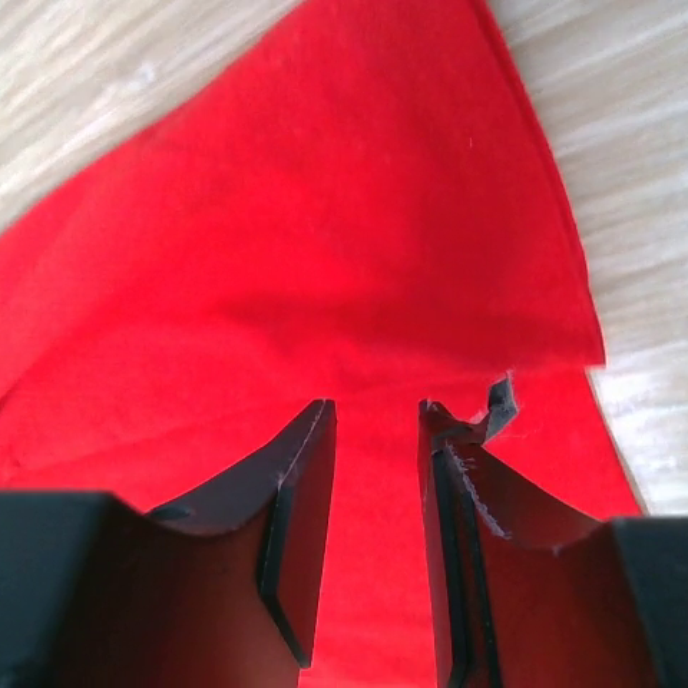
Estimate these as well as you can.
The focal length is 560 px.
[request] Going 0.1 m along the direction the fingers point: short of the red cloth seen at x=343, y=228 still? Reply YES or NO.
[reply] NO
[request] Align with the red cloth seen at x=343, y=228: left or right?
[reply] Going by the photo, left.
